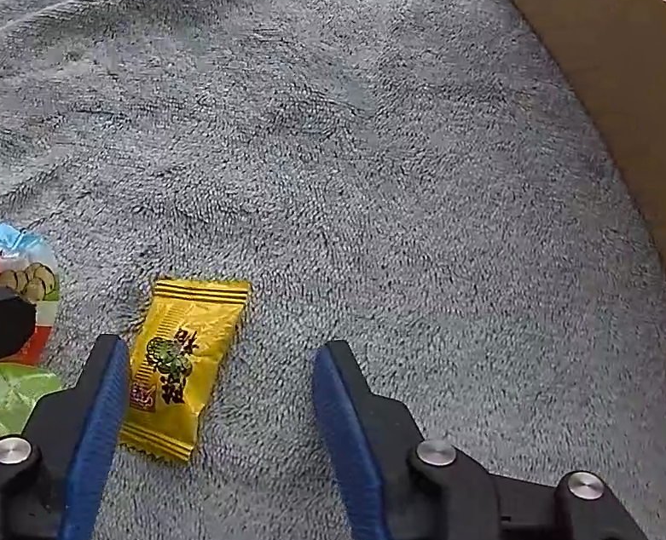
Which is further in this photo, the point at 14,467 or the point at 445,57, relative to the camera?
the point at 445,57

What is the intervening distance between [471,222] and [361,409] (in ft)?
0.242

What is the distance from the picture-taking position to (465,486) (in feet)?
0.245

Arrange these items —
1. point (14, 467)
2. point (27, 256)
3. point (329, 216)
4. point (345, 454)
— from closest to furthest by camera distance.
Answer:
point (14, 467) < point (345, 454) < point (27, 256) < point (329, 216)

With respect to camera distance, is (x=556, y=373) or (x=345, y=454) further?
(x=556, y=373)

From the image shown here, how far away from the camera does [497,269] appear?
14.2cm

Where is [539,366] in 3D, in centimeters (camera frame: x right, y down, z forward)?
(5.6, 2.6, 13.2)

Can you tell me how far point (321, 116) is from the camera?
158mm

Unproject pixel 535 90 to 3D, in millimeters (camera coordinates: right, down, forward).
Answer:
(75, -60, 170)

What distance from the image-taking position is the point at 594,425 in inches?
4.95

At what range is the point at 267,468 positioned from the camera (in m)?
0.117

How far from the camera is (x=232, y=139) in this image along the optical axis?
6.09 inches

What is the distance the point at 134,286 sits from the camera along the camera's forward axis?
133 mm

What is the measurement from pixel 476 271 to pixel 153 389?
8.9 cm

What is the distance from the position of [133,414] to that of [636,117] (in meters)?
0.164

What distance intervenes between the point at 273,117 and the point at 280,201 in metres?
0.030

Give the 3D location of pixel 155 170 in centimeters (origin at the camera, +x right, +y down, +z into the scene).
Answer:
(-5.2, -2.9, 14.8)

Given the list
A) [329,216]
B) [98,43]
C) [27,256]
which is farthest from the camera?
[98,43]

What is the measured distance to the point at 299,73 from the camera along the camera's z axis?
0.164 m

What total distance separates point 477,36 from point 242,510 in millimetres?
174

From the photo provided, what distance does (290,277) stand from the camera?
138mm

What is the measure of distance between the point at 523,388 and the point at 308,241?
0.070 m

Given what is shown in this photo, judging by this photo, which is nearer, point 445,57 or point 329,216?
point 329,216
